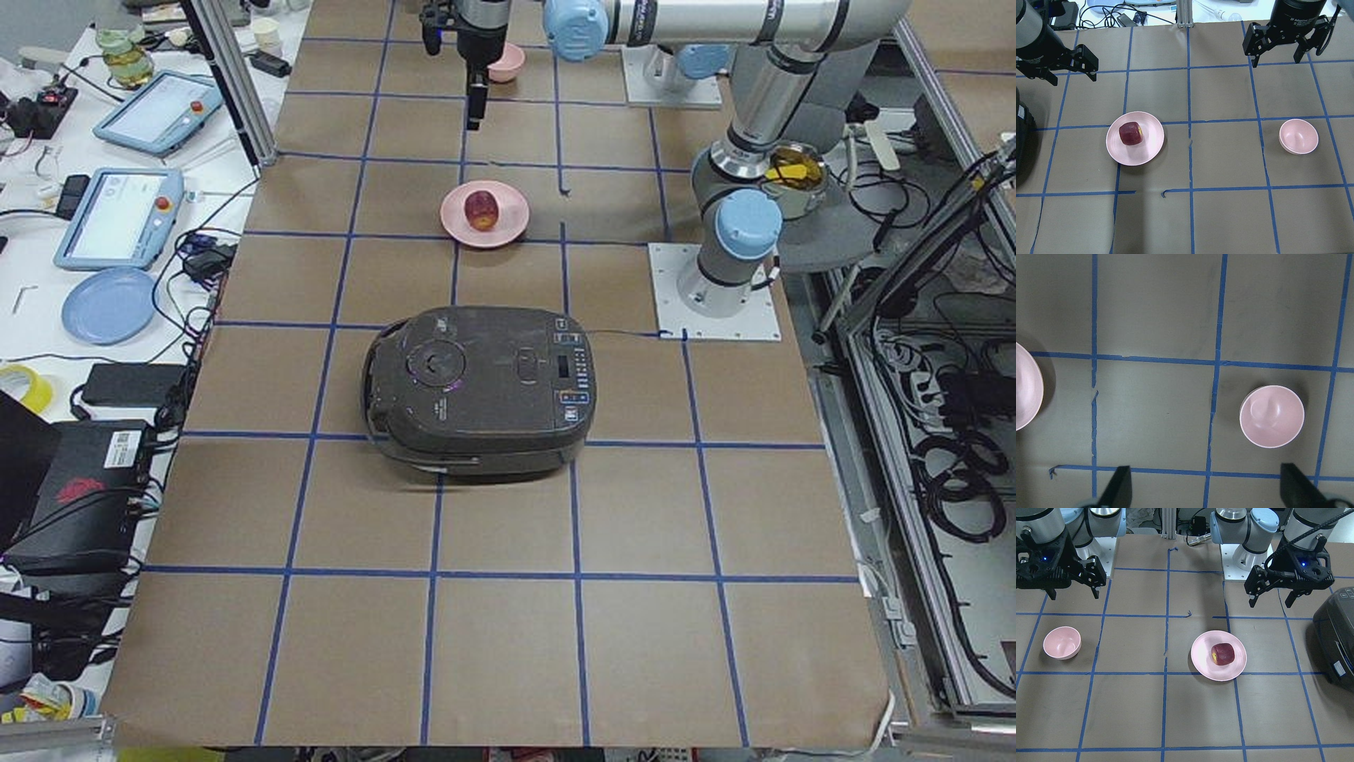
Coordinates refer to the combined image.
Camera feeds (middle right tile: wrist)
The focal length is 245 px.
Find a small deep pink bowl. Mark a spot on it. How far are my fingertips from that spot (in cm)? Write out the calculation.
Where the fingertips would meet: at (1204, 470), depth ≈ 16.0 cm
Small deep pink bowl: at (1272, 416), depth ≈ 49.4 cm
Ahead = object depth - fingertip depth = 49.4 - 16.0 = 33.4 cm
Right of the fingertips ≈ 16.3 cm
Down from the fingertips ≈ 1.3 cm
Straight-line distance = sqrt(ahead^2 + right^2 + down^2) = sqrt(33.4^2 + 16.3^2 + 1.3^2) = 37.2 cm
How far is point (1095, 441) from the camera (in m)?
0.51
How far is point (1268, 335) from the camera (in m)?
0.48
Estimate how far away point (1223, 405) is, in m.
0.50
